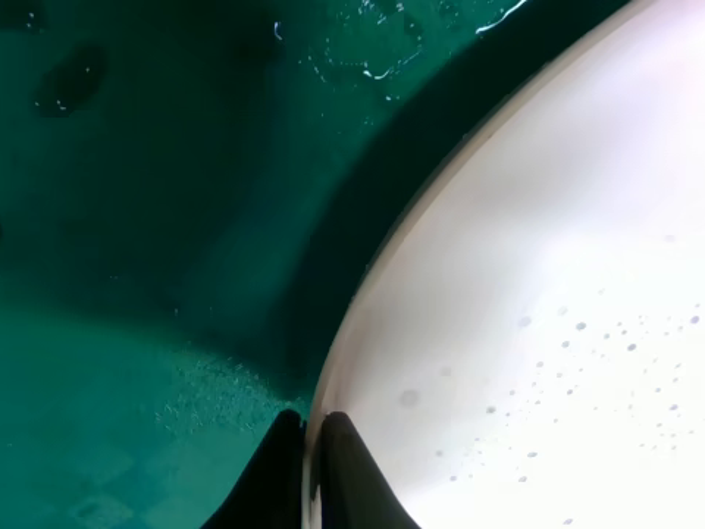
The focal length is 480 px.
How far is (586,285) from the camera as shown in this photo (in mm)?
108

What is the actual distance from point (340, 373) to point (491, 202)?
4.6 centimetres

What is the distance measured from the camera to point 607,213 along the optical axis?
10.2 centimetres

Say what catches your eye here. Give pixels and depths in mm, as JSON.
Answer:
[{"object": "wet tray floor", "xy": [60, 265], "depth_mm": 80}]

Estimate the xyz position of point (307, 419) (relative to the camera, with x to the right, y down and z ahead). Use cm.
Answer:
(-1.0, 3.4, 10.5)

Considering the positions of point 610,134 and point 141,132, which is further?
point 610,134

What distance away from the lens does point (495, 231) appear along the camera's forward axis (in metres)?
0.098

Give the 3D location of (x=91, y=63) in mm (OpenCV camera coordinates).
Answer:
(-39, -30, 68)

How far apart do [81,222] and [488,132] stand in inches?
2.89

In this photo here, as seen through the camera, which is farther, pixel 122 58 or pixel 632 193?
pixel 632 193

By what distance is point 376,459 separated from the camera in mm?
113

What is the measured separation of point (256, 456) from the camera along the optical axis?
7.2 centimetres

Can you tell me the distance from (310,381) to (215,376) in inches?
0.79

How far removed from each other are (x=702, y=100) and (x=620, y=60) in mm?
21

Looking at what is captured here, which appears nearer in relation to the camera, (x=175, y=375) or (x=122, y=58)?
(x=122, y=58)

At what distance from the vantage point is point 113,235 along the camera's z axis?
0.080 meters

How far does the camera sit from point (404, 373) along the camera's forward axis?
0.347 ft

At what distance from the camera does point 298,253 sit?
0.088 meters
